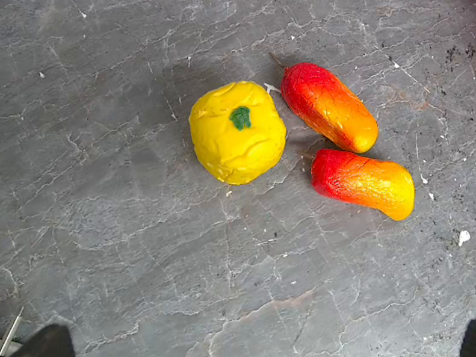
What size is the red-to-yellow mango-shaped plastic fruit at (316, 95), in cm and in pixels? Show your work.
Physical size: about 8.3 cm
Edges: (286, 68), (371, 147)
Size in pixels = sqrt((371 - 286)^2 + (147 - 68)^2) = 116 px
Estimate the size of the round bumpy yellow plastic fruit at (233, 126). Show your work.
Physical size: about 5.9 cm
Edges: (216, 89), (257, 176)
Size in pixels = sqrt((257 - 216)^2 + (176 - 89)^2) = 96 px
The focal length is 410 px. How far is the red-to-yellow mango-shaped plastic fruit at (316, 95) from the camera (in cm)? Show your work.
Depth = focal length * physical size / size in pixels = 410 * 8.3 / 116 = 29.3 cm
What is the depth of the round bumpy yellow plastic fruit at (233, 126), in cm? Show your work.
Depth = focal length * physical size / size in pixels = 410 * 5.9 / 96 = 25.2 cm
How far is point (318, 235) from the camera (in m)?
0.31
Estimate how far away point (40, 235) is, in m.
0.28
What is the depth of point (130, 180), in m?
0.29
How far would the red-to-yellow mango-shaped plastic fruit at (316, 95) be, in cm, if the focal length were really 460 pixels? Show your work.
Depth = focal length * physical size / size in pixels = 460 * 8.3 / 116 = 32.9 cm
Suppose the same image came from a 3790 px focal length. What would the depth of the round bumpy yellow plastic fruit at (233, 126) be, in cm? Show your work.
Depth = focal length * physical size / size in pixels = 3790 * 5.9 / 96 = 232.9 cm
